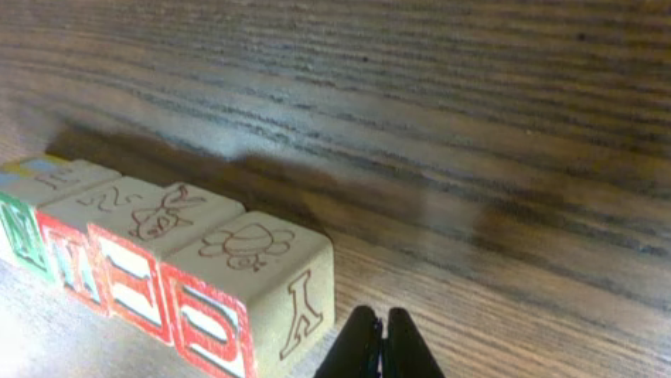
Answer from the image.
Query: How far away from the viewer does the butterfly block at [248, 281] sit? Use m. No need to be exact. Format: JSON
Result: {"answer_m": 0.10}
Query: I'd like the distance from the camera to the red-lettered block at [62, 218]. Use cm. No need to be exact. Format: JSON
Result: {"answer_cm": 13}
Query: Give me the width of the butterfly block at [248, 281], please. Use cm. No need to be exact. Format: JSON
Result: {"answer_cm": 4}
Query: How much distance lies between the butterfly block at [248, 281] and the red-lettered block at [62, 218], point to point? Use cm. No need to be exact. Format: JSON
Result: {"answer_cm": 7}
